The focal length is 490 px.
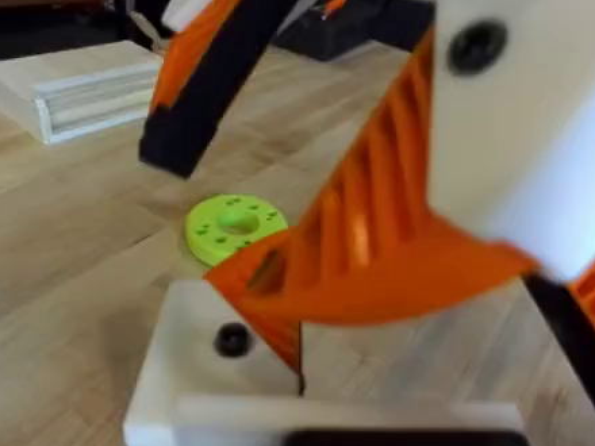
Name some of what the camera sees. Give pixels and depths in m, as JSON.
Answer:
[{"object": "wooden block", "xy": [76, 87], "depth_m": 0.558}]

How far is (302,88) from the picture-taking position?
75.9cm

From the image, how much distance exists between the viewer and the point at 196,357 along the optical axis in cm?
7.9

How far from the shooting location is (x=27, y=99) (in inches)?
20.42

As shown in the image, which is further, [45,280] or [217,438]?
[45,280]

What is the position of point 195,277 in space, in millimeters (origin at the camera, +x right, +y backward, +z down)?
(-84, -402, 45)

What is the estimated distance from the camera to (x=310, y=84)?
2.557 feet

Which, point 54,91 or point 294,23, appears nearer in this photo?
point 54,91

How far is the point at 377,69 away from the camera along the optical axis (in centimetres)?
88.4

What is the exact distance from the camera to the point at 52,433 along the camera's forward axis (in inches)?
11.21

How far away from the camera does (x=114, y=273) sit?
39.4 centimetres

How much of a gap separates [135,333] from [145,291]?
0.137ft

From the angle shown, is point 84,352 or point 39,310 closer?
point 84,352

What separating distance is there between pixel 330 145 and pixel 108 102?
0.273 metres

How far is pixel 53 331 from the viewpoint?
341 millimetres

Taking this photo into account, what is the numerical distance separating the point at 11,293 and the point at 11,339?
4.5 cm

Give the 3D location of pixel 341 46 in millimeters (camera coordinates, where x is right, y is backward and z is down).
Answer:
(80, -897, -321)

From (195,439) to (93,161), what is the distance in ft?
1.657
